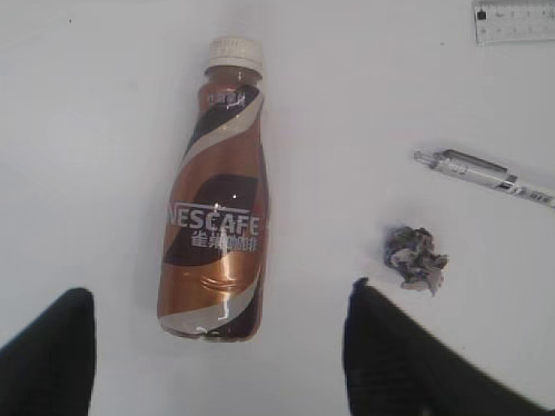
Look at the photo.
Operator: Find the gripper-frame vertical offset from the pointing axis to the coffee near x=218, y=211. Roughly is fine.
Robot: Down 4 centimeters.
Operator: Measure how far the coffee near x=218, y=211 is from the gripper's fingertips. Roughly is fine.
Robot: 16 centimeters.
